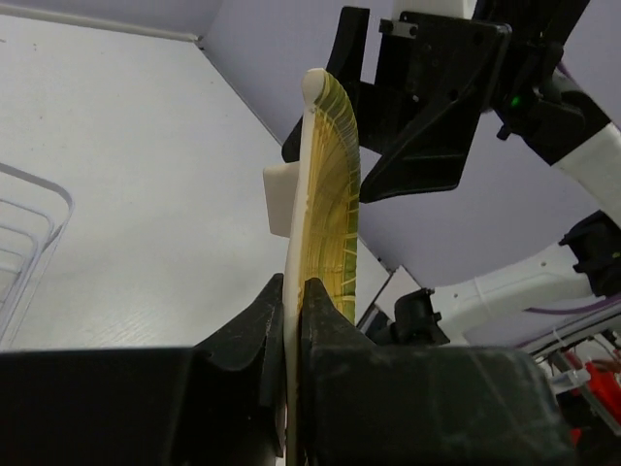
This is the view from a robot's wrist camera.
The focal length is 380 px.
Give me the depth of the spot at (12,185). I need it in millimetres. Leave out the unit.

412

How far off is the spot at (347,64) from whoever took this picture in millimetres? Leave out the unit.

274

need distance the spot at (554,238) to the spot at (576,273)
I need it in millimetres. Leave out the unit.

292

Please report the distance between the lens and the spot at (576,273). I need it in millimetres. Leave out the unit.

467

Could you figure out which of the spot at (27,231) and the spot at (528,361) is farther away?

spot at (27,231)

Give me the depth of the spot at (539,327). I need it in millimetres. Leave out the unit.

799

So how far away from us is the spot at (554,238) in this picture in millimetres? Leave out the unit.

723

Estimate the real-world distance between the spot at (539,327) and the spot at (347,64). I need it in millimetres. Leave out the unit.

763

